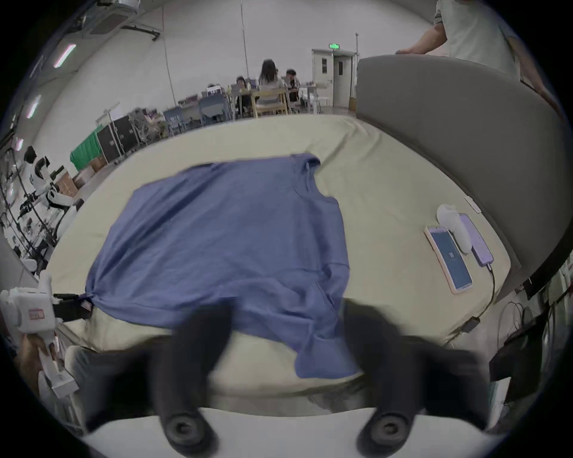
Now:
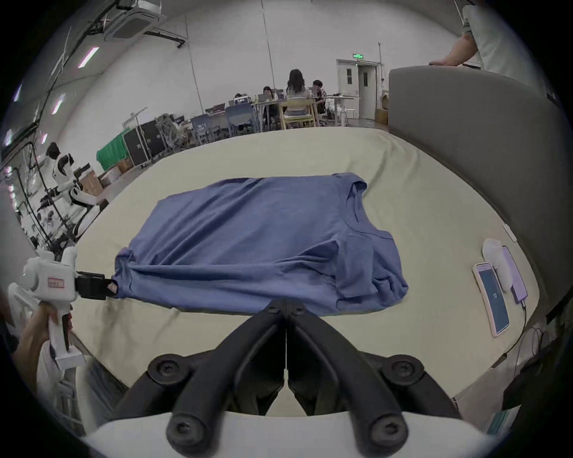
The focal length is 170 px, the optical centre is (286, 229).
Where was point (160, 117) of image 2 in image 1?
[133, 111]
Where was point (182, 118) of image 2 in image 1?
[154, 112]
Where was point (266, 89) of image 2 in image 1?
[239, 79]
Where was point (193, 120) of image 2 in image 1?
[165, 112]
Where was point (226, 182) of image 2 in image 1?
[193, 168]
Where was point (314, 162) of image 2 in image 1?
[276, 145]
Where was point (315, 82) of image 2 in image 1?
[288, 72]
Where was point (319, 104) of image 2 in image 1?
[292, 93]
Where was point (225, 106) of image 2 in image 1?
[197, 97]
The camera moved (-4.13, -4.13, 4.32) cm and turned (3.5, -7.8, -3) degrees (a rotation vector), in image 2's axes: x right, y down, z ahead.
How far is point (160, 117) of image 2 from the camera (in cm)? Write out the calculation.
Same point in image 1: (133, 111)
Lens distortion: too large to triangulate
Depth by eye ≈ 245.8 cm
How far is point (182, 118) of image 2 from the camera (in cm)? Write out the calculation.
Same point in image 1: (154, 112)
Lens distortion: too large to triangulate
Depth by eye ≈ 311.7 cm
